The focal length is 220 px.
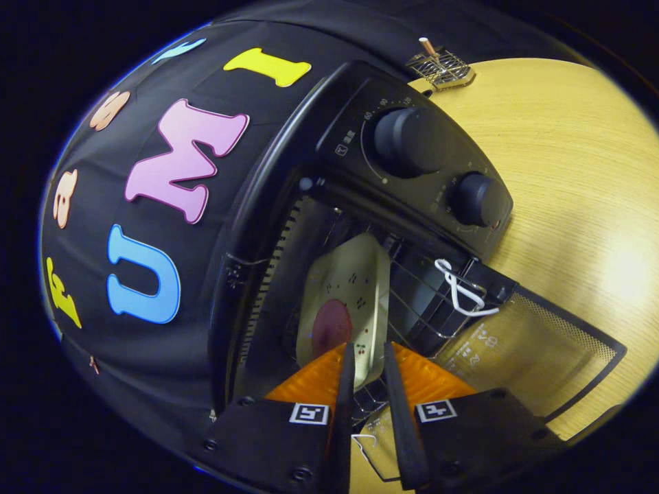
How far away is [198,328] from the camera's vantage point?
59.6cm

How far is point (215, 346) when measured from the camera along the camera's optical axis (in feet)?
0.314

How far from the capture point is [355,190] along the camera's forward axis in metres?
0.091

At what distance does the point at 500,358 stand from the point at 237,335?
7.32 inches

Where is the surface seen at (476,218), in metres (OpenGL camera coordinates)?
(0.082, 0.020, -0.107)

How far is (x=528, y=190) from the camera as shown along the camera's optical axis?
14.0 centimetres

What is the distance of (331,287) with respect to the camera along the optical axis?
8.33 inches

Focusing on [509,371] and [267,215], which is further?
[509,371]

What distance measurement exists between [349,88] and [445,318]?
169 millimetres

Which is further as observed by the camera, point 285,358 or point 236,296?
point 285,358

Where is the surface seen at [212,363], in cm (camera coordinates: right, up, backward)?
(-7.1, -7.4, -10.0)

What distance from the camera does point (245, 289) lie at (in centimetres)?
8.9

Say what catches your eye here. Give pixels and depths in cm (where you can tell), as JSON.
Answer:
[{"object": "plate", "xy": [347, 302], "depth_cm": 18.1}, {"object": "food", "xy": [331, 326], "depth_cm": 18.9}, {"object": "wooden table", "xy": [577, 206]}, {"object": "toaster oven", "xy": [303, 226]}, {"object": "small wire rack", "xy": [441, 67]}]

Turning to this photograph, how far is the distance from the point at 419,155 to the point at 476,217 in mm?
59

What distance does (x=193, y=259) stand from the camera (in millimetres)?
569

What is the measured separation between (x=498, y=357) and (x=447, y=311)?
6.9cm

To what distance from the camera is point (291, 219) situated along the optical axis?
0.090 metres
